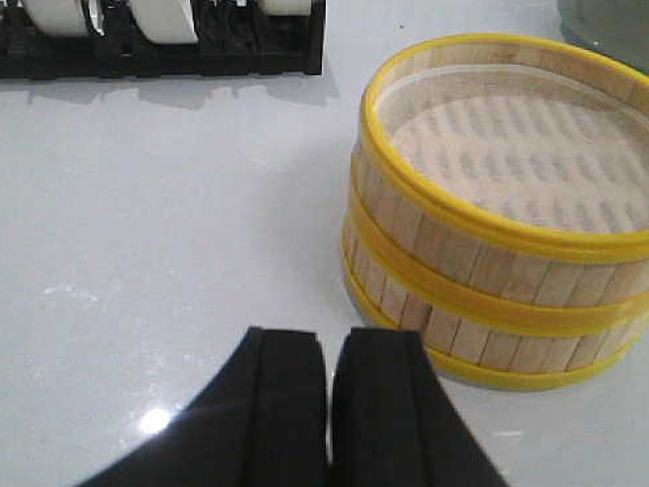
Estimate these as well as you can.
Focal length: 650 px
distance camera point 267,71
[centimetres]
65.0
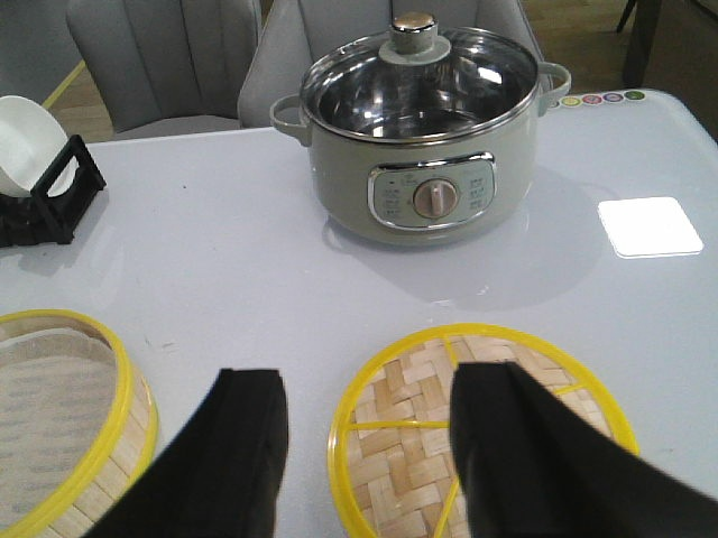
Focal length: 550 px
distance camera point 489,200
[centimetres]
52.6
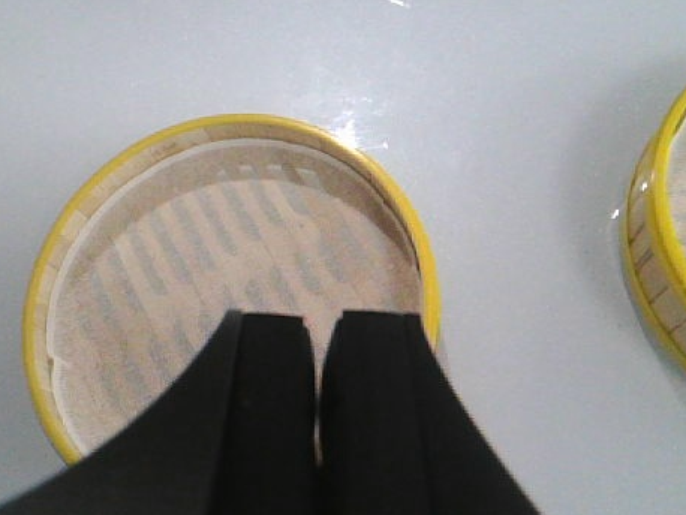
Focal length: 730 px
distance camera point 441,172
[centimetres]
46.5
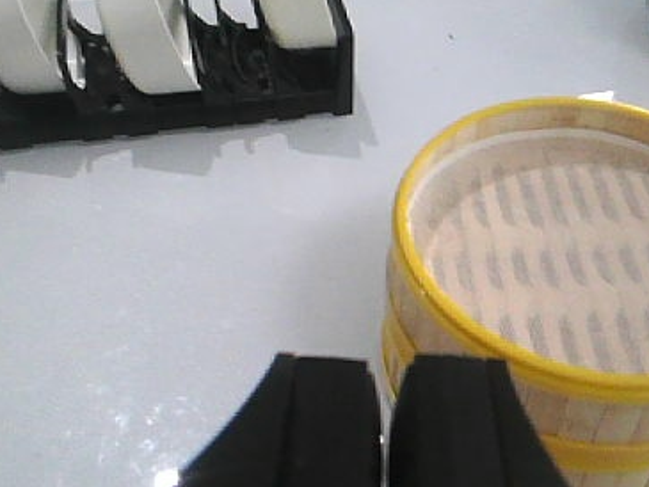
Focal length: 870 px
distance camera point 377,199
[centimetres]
65.4
